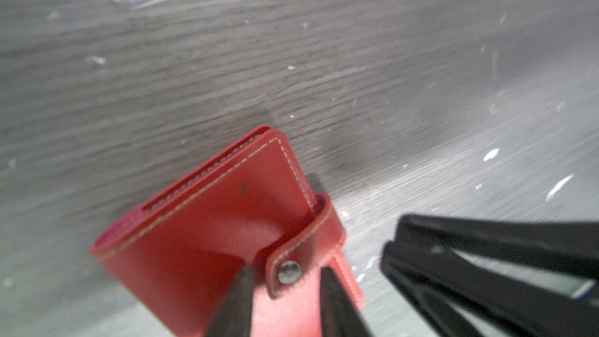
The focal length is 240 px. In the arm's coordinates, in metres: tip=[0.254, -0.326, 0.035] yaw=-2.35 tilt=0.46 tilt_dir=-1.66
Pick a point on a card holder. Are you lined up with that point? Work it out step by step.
Card holder: at (212, 231)
Spot straight below the gripper: (277, 282)
Error right in the picture ≈ -0.025 m
Error up in the picture ≈ 0.023 m
Picture right, in the arm's axes = (cos(yaw), sin(yaw)) = (cos(-2.35), sin(-2.35)) = (-0.703, -0.711)
Picture up, in the arm's axes = (-sin(yaw), cos(yaw)) = (0.711, -0.703)
Move = error right × picture right + error up × picture up = -0.025 × (-0.703, -0.711) + 0.023 × (0.711, -0.703) = (0.034, 0.002) m
New position = tip + move = (0.254, -0.326) + (0.034, 0.002) = (0.288, -0.324) m
Distance to move = √(0.034² + 0.002²) = 0.034 m
Lined up (within 0.02 m)? 0.034 ≥ 0.02, so no
